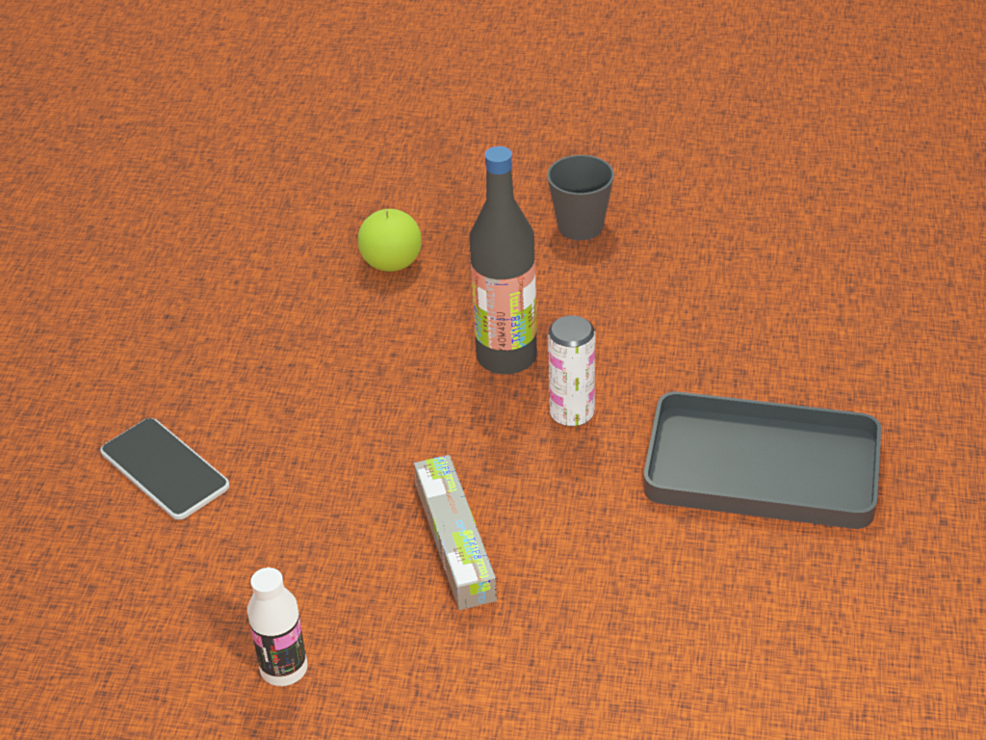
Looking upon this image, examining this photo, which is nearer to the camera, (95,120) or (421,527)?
(421,527)

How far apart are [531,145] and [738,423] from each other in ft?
2.05

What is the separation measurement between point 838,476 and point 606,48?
947 mm

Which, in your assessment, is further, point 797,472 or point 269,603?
point 797,472

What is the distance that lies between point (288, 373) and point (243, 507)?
225mm

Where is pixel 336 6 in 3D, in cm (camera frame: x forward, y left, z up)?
(270.3, 25.3, 58.9)

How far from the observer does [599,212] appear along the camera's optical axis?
2203mm

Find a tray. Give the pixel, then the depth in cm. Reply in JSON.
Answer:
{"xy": [764, 460], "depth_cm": 191.8}

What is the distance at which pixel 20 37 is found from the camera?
266.8 centimetres

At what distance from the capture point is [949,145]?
2.36m

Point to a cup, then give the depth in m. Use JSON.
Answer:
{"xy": [581, 195], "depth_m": 2.166}

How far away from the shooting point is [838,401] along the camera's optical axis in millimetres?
1989

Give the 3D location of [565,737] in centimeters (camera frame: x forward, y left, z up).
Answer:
(165.3, -7.2, -36.4)

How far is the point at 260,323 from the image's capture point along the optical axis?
2.13m

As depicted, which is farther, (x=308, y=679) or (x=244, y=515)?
(x=244, y=515)

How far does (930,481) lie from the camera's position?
1.89 m

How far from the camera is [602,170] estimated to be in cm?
222.3

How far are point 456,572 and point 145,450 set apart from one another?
0.43 metres

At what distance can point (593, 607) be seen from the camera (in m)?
1.77
